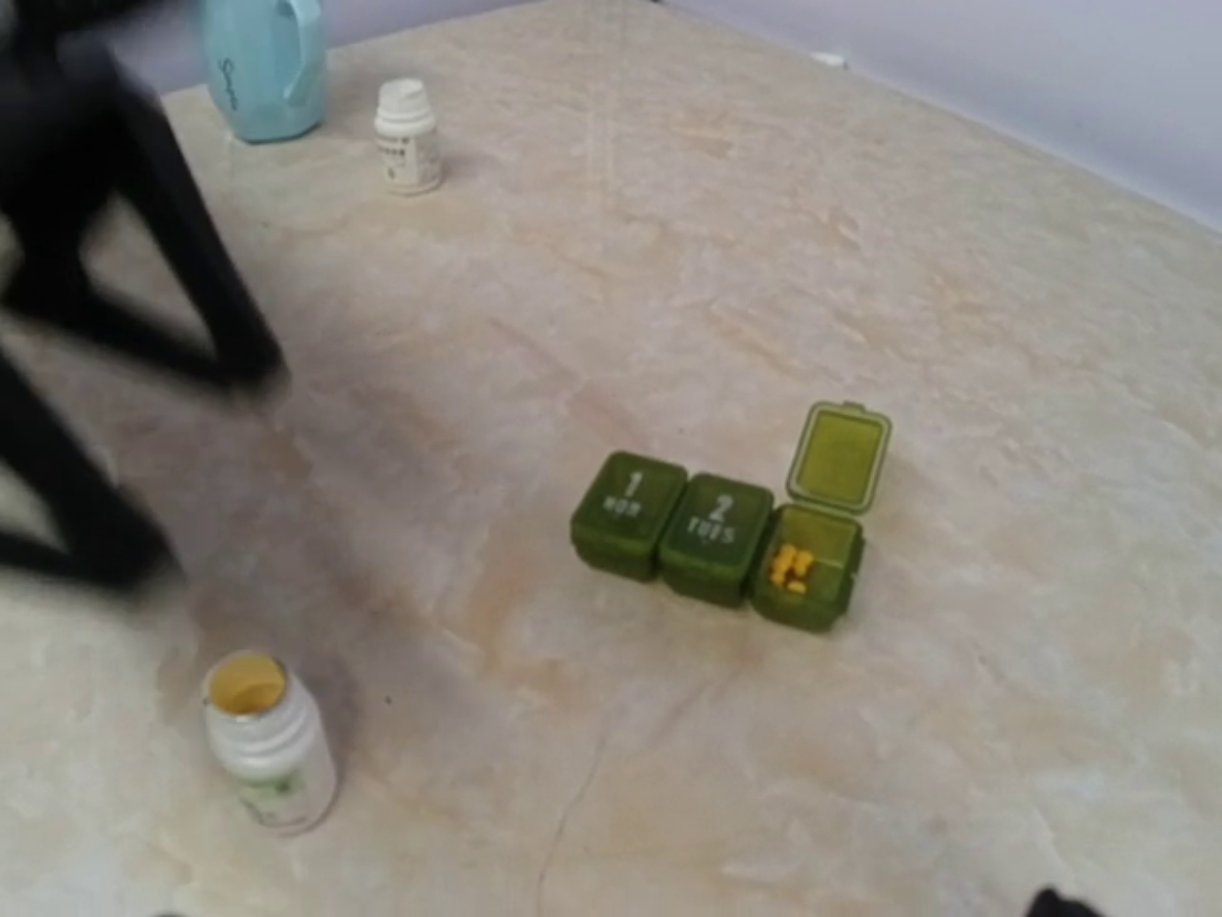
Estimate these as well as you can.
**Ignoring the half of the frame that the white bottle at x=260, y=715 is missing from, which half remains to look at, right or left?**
left

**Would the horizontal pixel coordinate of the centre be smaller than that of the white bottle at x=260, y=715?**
no

